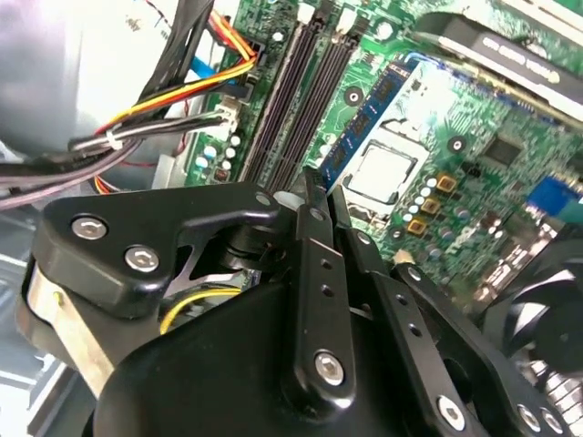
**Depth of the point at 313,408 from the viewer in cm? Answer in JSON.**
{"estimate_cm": 6.0}

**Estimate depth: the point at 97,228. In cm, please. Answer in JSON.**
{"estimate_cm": 7.5}

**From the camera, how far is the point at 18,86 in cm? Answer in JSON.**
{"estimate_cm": 23.7}

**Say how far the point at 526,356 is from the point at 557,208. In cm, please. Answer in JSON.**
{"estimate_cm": 9.4}

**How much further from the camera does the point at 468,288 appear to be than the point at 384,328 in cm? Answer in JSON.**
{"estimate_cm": 19.6}

